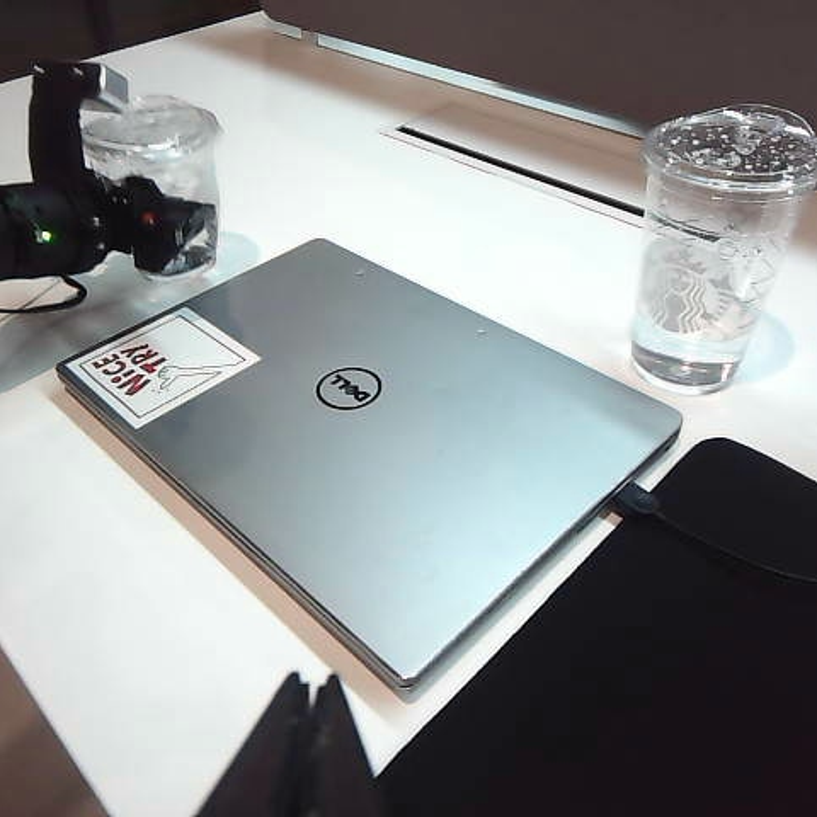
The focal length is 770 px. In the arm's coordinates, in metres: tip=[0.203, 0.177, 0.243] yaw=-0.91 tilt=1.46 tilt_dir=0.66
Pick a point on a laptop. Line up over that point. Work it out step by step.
Laptop: pixel (380, 441)
Going straight down, the gripper lands: below the picture
Offset right in the picture ≈ -0.003 m
Offset up in the picture ≈ 0.278 m
Picture right, in the arm's axes = (cos(yaw), sin(yaw)) = (cos(-0.91), sin(-0.91)) = (0.614, -0.790)
Picture up, in the arm's axes = (-sin(yaw), cos(yaw)) = (0.790, 0.614)
Move = offset right × picture right + offset up × picture up = -0.003 × (0.614, -0.790) + 0.278 × (0.790, 0.614) = (0.218, 0.173) m
Target = tip + move = (0.203, 0.177) + (0.218, 0.173) = (0.421, 0.350) m
Distance to move = √(0.218² + 0.173²) = 0.278 m
Lined up before moving (within 0.02 m)? 0.278 ≥ 0.02, so no
